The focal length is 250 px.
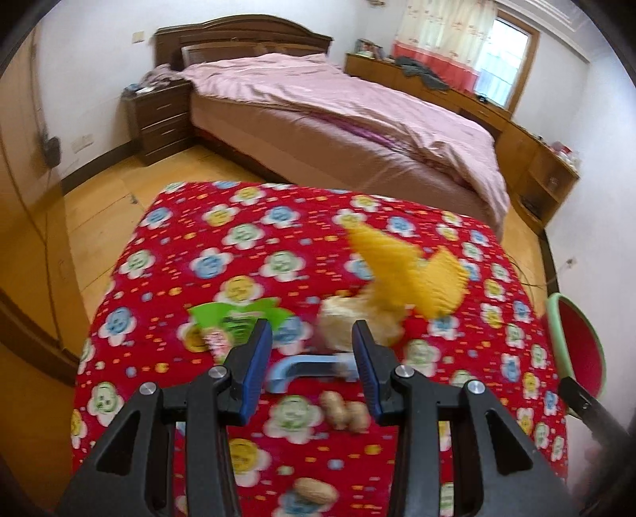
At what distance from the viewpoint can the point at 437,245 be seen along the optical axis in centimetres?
30.8

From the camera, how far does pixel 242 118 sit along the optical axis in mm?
1068

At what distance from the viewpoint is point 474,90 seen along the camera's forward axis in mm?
2046

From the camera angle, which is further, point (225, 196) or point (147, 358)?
point (225, 196)

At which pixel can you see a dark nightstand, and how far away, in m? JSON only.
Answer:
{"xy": [159, 115], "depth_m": 1.108}

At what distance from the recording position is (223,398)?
0.220 feet

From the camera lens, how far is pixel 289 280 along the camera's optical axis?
0.766 ft

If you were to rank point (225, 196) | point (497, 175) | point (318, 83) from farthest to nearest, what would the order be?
point (318, 83)
point (497, 175)
point (225, 196)

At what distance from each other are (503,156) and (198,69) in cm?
313.0

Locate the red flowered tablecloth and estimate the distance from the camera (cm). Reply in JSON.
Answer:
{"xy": [247, 255], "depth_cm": 24.4}

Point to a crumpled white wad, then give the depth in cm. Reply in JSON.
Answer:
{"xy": [346, 318], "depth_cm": 17.1}

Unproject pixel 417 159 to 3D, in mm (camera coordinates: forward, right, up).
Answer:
(768, 366, 373)

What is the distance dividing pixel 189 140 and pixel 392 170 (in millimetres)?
1423

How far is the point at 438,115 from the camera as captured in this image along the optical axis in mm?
1352

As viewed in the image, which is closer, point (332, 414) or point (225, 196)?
point (332, 414)

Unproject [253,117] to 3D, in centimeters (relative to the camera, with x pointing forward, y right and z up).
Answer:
(102.7, -30.7, 71.8)

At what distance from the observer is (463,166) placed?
66.7cm

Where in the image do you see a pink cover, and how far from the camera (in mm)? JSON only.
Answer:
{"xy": [358, 119], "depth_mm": 835}

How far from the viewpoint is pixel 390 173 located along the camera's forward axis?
816 mm

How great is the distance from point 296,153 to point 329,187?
0.708 feet

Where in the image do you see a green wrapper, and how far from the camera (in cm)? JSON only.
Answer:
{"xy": [235, 318], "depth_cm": 19.4}

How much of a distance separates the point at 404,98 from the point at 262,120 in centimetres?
126.9
